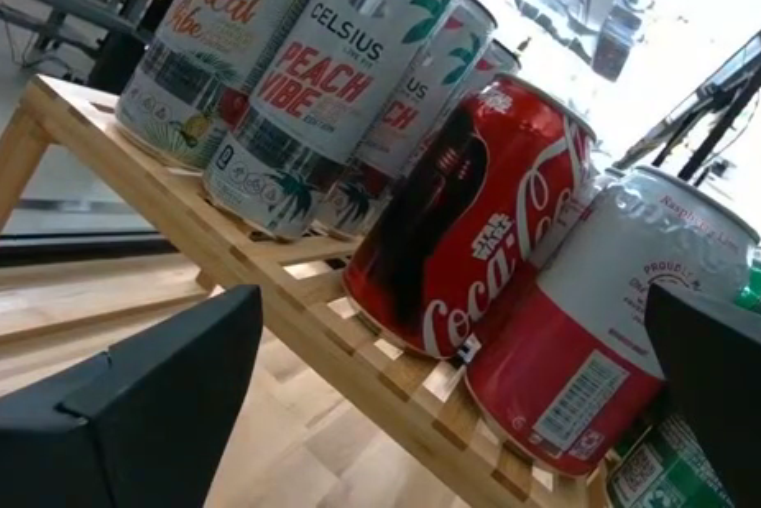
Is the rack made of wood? Yes, the rack is made of light wood.
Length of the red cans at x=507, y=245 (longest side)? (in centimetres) 11.9 cm
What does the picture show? A robot gripper is in front of several drink cans standing on a slatted wooden rack.
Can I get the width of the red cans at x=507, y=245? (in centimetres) 6.2 cm
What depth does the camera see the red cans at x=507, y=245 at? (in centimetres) 22.3 cm
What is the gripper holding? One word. Nothing
